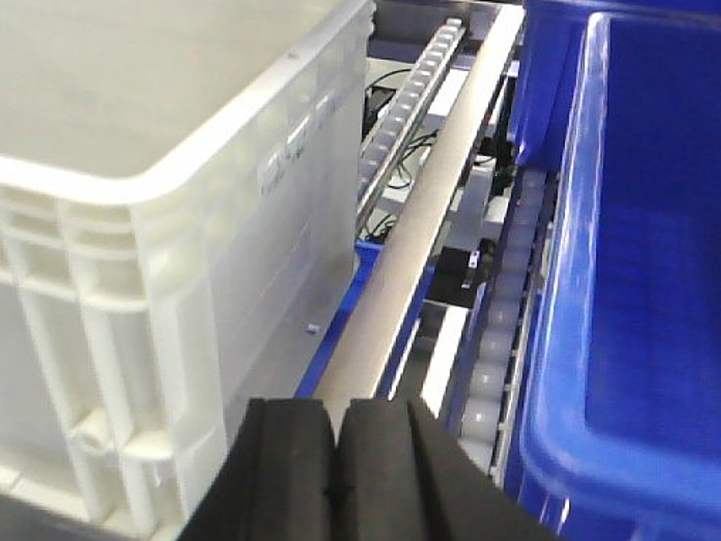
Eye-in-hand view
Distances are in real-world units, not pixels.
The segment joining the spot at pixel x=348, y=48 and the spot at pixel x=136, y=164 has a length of 24.7 cm.
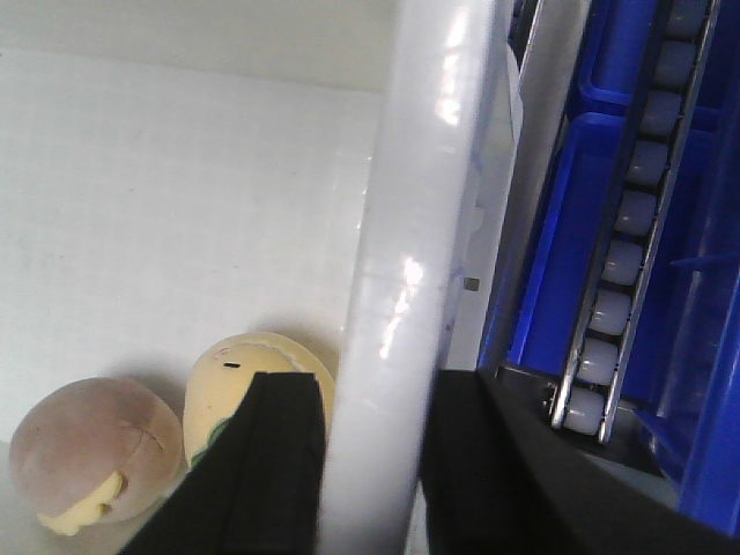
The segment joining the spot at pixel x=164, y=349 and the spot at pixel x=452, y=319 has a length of 29.8 cm.
